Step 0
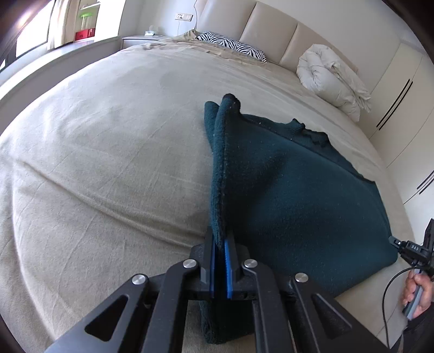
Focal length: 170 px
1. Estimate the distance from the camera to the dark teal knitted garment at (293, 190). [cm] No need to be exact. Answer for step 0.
17 cm
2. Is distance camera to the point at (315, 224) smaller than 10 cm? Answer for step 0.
No
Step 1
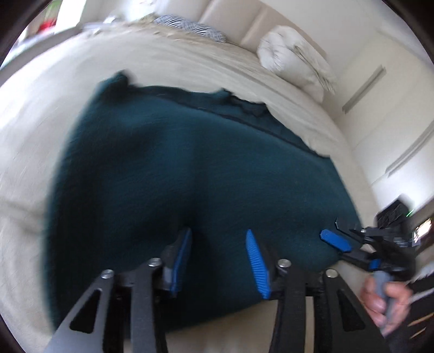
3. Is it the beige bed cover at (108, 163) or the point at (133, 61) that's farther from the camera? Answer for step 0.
The point at (133, 61)
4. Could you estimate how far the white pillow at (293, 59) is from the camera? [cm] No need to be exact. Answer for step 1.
82 cm
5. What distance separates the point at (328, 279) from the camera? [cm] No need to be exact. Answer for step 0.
12 cm
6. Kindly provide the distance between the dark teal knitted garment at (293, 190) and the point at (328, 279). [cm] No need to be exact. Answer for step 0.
11 cm
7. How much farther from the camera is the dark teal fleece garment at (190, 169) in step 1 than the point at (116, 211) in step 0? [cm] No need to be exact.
4 cm
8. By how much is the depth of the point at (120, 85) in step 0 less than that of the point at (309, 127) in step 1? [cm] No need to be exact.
26 cm
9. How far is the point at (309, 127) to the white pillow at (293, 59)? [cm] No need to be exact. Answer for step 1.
80 cm
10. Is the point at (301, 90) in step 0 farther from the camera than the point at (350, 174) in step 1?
Yes
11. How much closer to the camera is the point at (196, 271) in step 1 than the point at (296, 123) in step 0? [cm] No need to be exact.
21 cm
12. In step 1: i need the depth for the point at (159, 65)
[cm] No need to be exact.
23 cm
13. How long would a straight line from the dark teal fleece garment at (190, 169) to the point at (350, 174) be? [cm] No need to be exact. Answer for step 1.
64 cm
